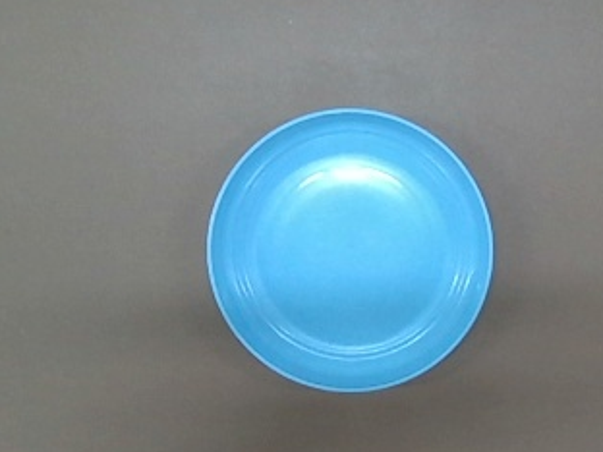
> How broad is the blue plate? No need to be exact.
20 cm wide.
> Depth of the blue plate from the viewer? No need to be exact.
Around 54 cm.
